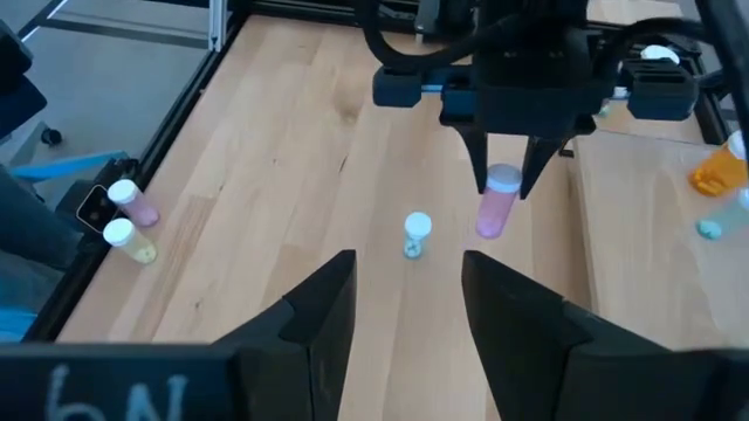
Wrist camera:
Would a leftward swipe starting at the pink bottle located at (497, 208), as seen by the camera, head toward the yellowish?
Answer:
Yes
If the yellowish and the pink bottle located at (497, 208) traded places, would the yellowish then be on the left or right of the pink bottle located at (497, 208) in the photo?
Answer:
Right
